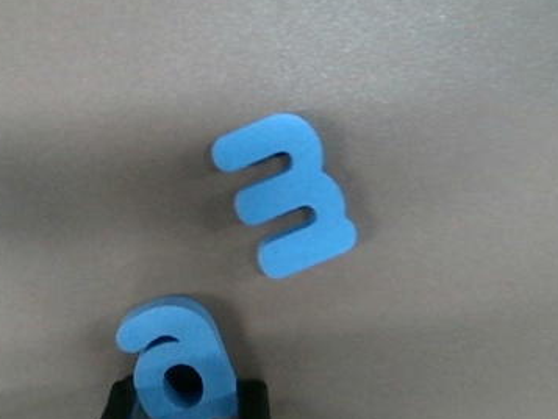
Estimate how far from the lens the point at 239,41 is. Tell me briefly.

13.8 centimeters.

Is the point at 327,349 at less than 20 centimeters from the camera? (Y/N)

Y

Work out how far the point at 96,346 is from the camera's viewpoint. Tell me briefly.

Somewhere near 14.9 centimeters.

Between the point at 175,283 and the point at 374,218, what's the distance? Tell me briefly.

5.0 centimeters or so.

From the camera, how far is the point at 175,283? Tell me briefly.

Depth: 14.7 centimeters.

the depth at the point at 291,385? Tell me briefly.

15.3 centimeters from the camera.

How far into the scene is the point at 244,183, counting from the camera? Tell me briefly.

14.4 centimeters or so.

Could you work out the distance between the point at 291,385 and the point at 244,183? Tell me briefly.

About 5.2 centimeters.

